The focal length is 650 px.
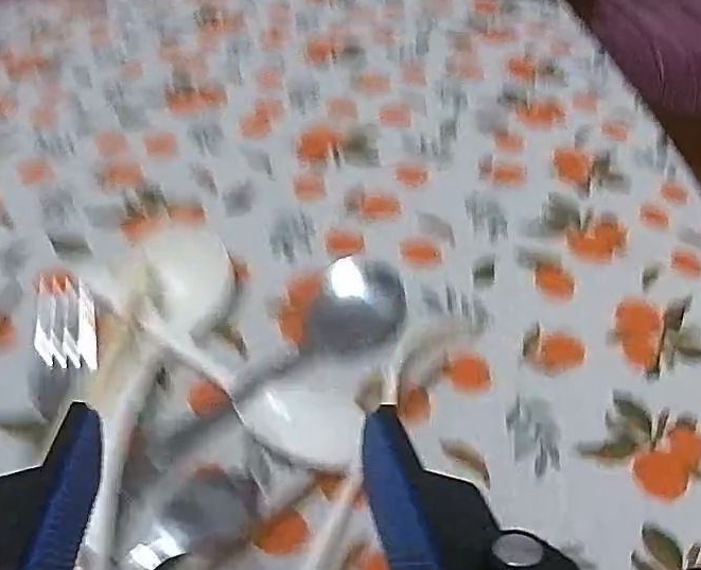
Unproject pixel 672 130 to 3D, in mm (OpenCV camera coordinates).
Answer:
(431, -194, 769)

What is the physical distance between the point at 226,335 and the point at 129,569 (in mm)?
116

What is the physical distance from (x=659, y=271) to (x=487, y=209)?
0.106 metres

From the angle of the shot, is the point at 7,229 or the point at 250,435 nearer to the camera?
the point at 250,435

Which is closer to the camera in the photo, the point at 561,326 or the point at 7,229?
the point at 561,326

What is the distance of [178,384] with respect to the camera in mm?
270

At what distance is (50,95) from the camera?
1.462 ft

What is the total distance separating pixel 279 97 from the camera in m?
0.448

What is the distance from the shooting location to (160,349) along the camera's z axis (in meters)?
0.276

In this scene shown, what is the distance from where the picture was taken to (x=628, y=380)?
0.935 ft

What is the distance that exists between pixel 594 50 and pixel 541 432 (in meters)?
0.417

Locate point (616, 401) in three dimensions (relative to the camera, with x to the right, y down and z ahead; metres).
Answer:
(0.122, 0.052, 0.276)

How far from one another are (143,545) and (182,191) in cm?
21.3

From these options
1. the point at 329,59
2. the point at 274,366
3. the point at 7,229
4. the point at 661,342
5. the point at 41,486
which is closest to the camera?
the point at 41,486

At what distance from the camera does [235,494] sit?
235 millimetres

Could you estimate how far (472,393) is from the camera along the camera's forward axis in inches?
10.88

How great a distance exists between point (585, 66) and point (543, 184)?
20.1 cm

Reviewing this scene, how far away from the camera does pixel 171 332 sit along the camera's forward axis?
0.913 ft

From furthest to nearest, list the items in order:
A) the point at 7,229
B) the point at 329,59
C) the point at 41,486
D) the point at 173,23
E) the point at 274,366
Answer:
1. the point at 173,23
2. the point at 329,59
3. the point at 7,229
4. the point at 274,366
5. the point at 41,486

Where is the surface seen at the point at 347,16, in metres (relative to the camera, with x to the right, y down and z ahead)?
(0.003, -0.243, 0.562)

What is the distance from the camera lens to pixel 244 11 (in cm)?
56.5
